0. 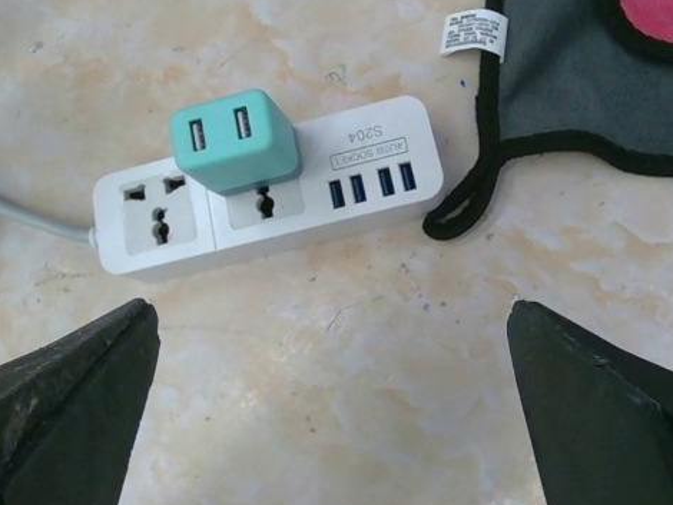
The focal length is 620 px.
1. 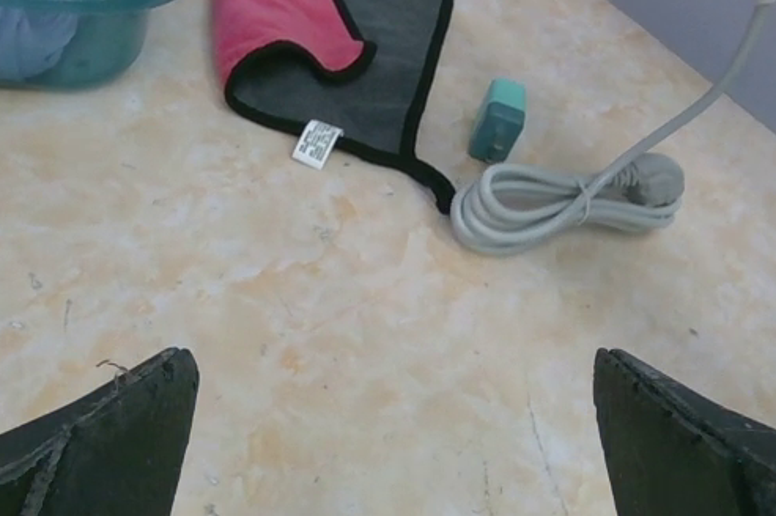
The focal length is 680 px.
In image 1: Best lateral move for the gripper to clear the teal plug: left.
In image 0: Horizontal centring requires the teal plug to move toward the right.
